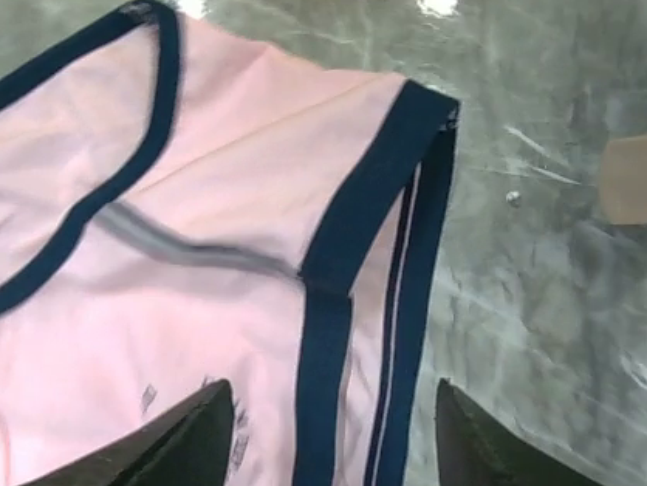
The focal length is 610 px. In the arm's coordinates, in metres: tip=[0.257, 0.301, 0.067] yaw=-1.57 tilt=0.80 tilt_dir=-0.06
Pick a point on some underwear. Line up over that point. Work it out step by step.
Underwear: pixel (174, 206)
Spot straight below the gripper: (329, 370)
Gap right in the picture ≈ -0.045 m
Gap up in the picture ≈ 0.050 m
Picture right, in the arm's axes = (cos(yaw), sin(yaw)) = (cos(-1.57), sin(-1.57)) = (0.001, -1.000)
Picture up, in the arm's axes = (-sin(yaw), cos(yaw)) = (1.000, 0.001)
Move = gap right × picture right + gap up × picture up = -0.045 × (0.001, -1.000) + 0.050 × (1.000, 0.001) = (0.050, 0.045) m
New position = tip + move = (0.257, 0.301) + (0.050, 0.045) = (0.307, 0.346) m
Distance to move = √(0.050² + 0.045²) = 0.067 m
Lined up already (within 0.02 m)? 0.067 ≥ 0.02, so no
